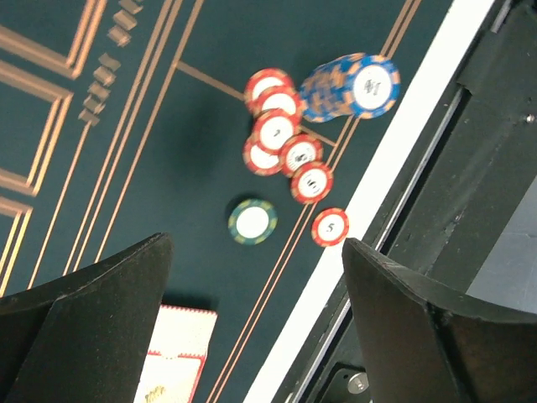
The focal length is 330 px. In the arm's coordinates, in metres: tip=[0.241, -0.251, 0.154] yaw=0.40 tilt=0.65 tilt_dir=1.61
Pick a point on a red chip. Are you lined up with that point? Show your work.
Red chip: pixel (312, 182)
Spot straight below the gripper: (220, 180)
Gap right in the image ≈ 0.081 m
Gap up in the image ≈ -0.005 m
Image right, in the arm's axes = (cos(yaw), sin(yaw)) = (cos(0.40), sin(0.40)) = (0.921, 0.389)
Image up, in the arm's axes = (-sin(yaw), cos(yaw)) = (-0.389, 0.921)
Move = gap right × image right + gap up × image up = 0.081 × (0.921, 0.389) + (-0.005) × (-0.389, 0.921) = (0.077, 0.027) m
Target = tip + move = (0.241, -0.251) + (0.077, 0.027) = (0.318, -0.224) m
Distance to move = √(0.077² + 0.027²) = 0.082 m
Lined up (within 0.02 m)? 0.082 ≥ 0.02, so no
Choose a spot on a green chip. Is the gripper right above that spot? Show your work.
Green chip: pixel (252, 222)
Spot straight below the gripper: (220, 180)
Gap right in the image ≈ 0.025 m
Gap up in the image ≈ -0.034 m
Image right, in the arm's axes = (cos(yaw), sin(yaw)) = (cos(0.40), sin(0.40)) = (0.921, 0.389)
Image up, in the arm's axes = (-sin(yaw), cos(yaw)) = (-0.389, 0.921)
Move = gap right × image right + gap up × image up = 0.025 × (0.921, 0.389) + (-0.034) × (-0.389, 0.921) = (0.036, -0.022) m
Target = tip + move = (0.241, -0.251) + (0.036, -0.022) = (0.277, -0.273) m
Distance to move = √(0.036² + (-0.022)²) = 0.042 m
Lined up (within 0.02 m)? 0.042 ≥ 0.02, so no
